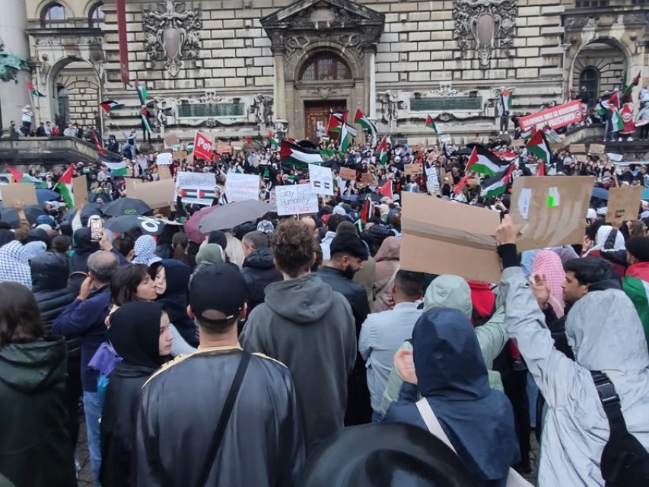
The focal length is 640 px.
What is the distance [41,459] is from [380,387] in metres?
1.78

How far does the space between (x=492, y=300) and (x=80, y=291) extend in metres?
2.92

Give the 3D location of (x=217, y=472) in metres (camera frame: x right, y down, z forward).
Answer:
(-0.38, 0.80, 2.24)

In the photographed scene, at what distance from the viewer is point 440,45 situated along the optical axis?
89.8ft

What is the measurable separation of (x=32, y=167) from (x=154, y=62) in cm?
698

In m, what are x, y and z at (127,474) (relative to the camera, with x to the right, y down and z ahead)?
(-0.97, 1.13, 3.15)

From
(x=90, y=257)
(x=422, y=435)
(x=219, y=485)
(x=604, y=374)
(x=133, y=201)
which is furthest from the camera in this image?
(x=133, y=201)

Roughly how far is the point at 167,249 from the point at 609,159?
53.0 feet

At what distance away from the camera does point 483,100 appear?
88.9 ft

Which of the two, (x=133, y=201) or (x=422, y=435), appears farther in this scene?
(x=133, y=201)

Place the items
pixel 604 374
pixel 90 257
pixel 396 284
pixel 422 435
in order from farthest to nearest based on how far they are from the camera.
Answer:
pixel 90 257 > pixel 396 284 > pixel 604 374 > pixel 422 435

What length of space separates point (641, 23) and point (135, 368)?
30.2m

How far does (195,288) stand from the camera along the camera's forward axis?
246 centimetres

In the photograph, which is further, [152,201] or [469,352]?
[152,201]

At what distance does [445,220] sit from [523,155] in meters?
15.6

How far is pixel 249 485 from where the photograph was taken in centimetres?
225

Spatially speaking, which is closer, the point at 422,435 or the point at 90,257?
the point at 422,435

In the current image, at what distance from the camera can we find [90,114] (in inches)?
1589

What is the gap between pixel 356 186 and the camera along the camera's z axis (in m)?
14.9

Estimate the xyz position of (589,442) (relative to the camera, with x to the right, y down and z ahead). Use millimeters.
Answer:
(1112, 836, 2671)

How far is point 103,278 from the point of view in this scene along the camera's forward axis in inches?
171

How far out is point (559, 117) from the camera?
1506 centimetres

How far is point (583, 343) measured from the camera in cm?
285
